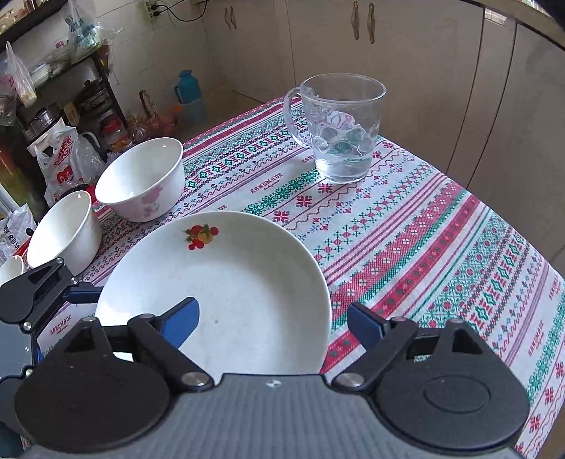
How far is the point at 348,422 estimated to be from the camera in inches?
1.69

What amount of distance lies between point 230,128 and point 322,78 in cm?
17.9

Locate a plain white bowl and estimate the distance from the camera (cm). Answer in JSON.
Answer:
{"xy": [63, 229], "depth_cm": 25.8}

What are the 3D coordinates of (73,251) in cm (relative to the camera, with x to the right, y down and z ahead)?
(-20.0, 0.9, 20.7)

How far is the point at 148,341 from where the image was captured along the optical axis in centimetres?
7.1

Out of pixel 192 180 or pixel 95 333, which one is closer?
pixel 95 333

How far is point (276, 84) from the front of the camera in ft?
3.660

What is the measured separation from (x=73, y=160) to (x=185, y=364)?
129.1 cm

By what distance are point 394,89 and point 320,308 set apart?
80.4 centimetres

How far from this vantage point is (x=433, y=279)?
0.603 feet

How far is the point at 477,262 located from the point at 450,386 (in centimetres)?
19.8

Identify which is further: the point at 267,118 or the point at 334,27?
the point at 334,27

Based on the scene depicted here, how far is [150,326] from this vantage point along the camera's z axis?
8.0 cm

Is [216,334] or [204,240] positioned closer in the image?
[216,334]

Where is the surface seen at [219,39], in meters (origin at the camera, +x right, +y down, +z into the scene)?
(-0.320, -1.208, 1.192)

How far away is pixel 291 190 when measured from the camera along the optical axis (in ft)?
0.864

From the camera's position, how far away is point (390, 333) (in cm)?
7.8

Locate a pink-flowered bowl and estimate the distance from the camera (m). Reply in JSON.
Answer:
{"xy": [141, 180], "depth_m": 0.292}

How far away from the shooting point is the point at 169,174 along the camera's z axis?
0.750 ft
